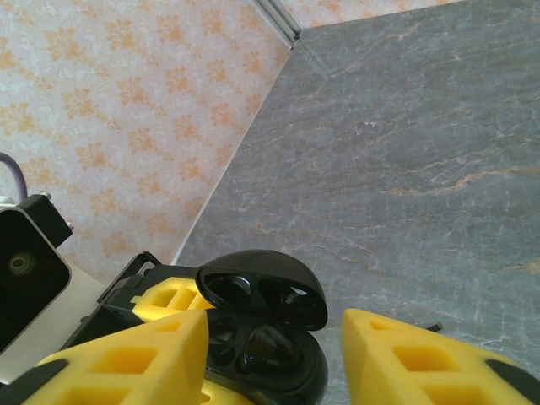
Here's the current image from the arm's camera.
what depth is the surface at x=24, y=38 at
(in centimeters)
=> 51.0 cm
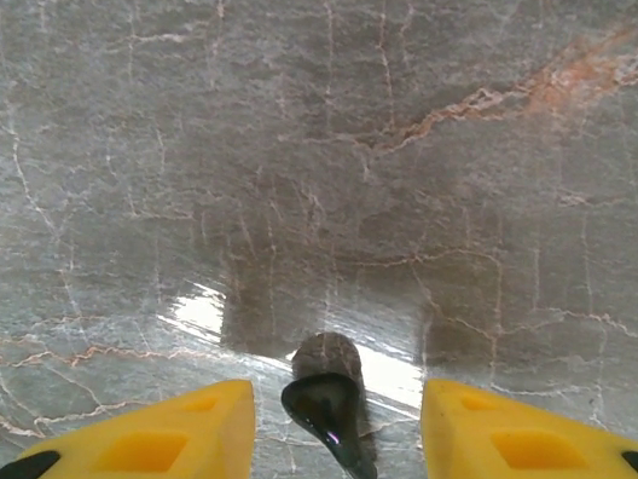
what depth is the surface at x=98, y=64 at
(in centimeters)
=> 8.8 cm
